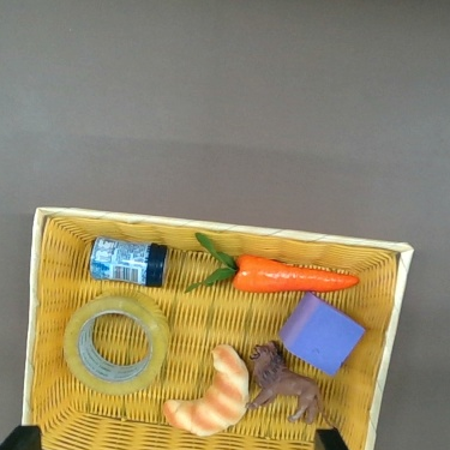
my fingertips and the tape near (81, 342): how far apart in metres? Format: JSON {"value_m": 0.328}
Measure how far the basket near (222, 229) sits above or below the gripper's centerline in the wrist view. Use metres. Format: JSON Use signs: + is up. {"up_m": 0.067}
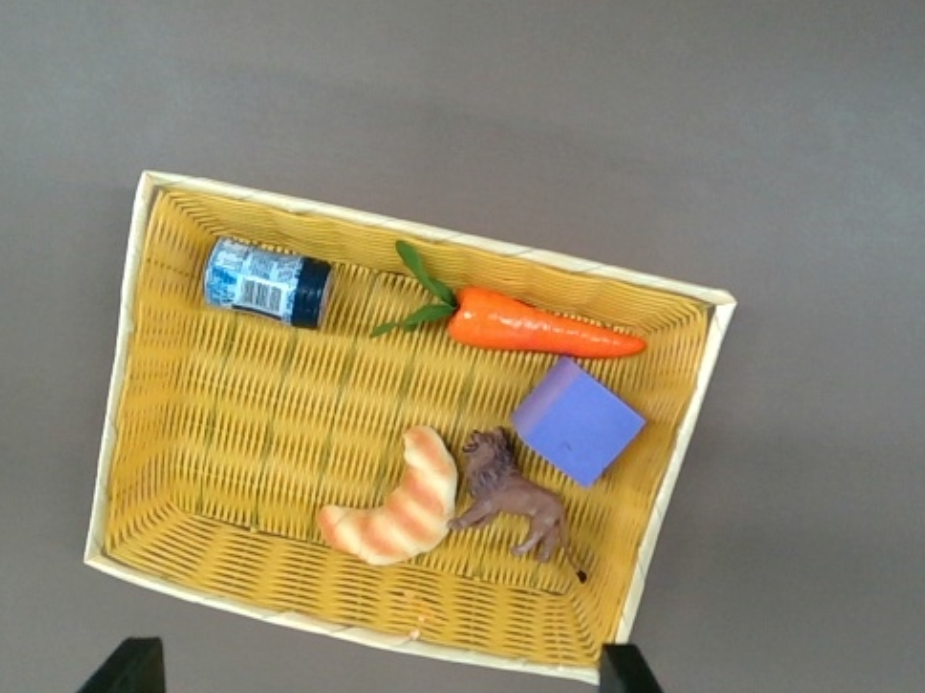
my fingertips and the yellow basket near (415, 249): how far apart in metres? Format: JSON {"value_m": 0.284}
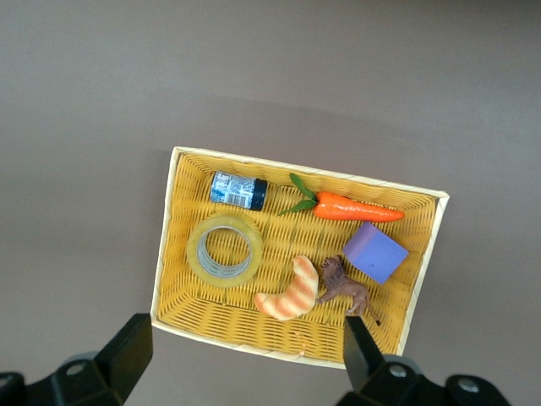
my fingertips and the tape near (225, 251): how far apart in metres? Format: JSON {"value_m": 0.321}
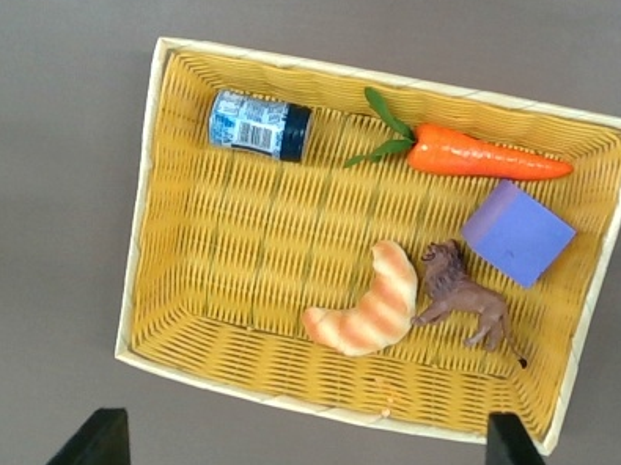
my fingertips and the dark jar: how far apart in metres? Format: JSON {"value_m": 0.292}
